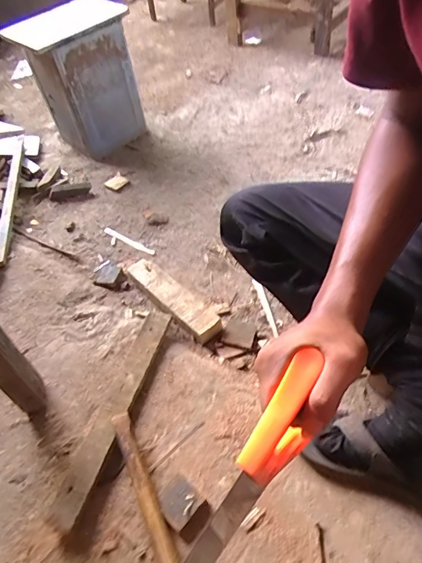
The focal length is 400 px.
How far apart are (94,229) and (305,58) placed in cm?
121.5

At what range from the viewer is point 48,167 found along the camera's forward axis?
128.6 centimetres

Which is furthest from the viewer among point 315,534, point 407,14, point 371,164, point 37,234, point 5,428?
point 37,234

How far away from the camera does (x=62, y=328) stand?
80.9cm

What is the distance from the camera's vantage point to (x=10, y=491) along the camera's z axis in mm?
608

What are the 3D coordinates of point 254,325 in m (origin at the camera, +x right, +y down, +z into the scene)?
(0.086, 0.087, 0.795)

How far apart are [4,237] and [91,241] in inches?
8.29

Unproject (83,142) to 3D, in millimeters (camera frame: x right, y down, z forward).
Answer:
(-424, -459, 1325)

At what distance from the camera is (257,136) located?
1.307 m

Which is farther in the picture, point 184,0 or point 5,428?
point 184,0

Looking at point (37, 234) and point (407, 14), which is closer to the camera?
point (407, 14)

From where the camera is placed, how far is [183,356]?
739 mm

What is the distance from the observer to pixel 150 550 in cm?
53.5

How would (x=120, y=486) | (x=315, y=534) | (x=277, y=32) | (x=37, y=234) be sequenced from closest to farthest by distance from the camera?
(x=315, y=534) → (x=120, y=486) → (x=37, y=234) → (x=277, y=32)

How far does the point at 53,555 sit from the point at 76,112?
3.674 ft

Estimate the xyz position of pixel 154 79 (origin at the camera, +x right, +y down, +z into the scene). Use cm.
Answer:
(-25.0, -88.5, 175.3)

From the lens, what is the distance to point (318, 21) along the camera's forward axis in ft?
5.372

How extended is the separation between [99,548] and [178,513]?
11.6 cm

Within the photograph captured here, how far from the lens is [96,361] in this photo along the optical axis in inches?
29.27

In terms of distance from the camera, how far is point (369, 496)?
1.836 feet

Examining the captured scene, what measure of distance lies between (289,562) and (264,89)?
1.525 metres

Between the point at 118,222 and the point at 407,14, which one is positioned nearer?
the point at 407,14

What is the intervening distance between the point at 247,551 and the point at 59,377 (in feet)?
1.403
